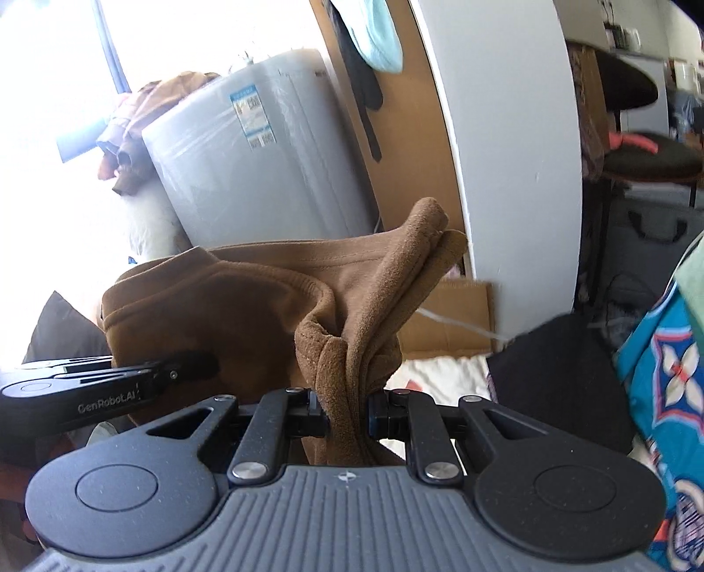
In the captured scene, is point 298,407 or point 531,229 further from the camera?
point 531,229

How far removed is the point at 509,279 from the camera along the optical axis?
0.624m

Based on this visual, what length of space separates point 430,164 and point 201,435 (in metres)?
0.848

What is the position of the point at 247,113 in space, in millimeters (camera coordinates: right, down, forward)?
(-224, -394, 583)

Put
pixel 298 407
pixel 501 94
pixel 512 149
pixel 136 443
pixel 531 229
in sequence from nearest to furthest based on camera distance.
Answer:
1. pixel 136 443
2. pixel 298 407
3. pixel 501 94
4. pixel 512 149
5. pixel 531 229

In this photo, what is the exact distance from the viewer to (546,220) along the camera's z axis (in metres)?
0.526

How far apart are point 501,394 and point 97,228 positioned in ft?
3.857

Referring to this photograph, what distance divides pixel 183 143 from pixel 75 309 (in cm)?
58.0

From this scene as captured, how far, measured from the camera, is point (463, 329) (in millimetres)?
715

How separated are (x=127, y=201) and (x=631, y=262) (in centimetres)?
141.5

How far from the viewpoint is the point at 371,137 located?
77.2 cm

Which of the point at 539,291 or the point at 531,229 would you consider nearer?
the point at 531,229

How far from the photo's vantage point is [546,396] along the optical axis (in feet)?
1.599

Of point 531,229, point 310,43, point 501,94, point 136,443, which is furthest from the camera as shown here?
point 310,43

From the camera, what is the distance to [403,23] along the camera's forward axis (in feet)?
1.779

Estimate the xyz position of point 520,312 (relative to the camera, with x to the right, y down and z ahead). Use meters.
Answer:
(0.378, 0.029, 0.663)

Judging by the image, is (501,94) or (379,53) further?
(379,53)

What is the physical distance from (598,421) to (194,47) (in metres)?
1.567

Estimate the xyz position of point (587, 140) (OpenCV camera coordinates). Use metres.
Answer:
(0.465, -0.316, 0.462)

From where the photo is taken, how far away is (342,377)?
105mm

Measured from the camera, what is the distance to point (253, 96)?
55.8 centimetres

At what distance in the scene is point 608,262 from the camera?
2.213 feet

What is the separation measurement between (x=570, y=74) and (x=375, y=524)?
605 millimetres
